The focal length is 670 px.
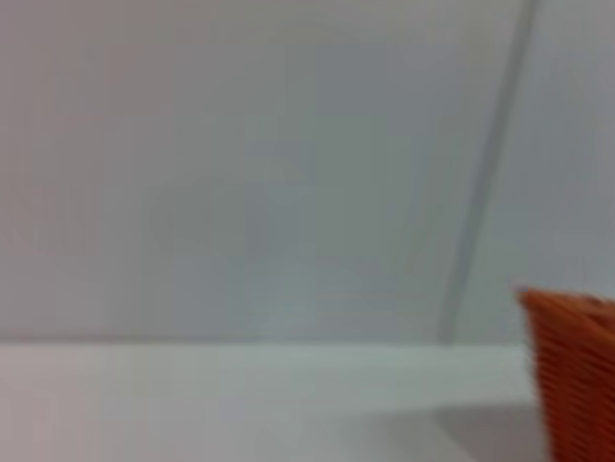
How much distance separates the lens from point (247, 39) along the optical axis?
1.135ft

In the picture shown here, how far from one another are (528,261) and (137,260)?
0.251 meters

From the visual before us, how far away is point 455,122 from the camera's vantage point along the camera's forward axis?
15.67 inches

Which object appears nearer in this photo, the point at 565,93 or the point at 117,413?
the point at 117,413

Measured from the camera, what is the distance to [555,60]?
406mm

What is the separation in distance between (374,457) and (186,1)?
0.766ft

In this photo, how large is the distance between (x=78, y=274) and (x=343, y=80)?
17.5 centimetres

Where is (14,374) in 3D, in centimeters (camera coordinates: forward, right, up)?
(31.5, -13.6, -6.7)

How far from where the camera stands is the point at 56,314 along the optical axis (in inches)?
14.04

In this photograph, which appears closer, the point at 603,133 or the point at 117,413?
the point at 117,413

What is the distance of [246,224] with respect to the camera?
0.376 metres

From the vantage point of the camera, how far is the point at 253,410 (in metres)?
0.324

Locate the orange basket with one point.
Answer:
(608, 394)

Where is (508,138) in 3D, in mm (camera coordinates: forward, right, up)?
(412, 122, 56)

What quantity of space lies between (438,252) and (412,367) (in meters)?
0.073

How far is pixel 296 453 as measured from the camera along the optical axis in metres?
0.295

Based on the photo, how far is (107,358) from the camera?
1.139 feet
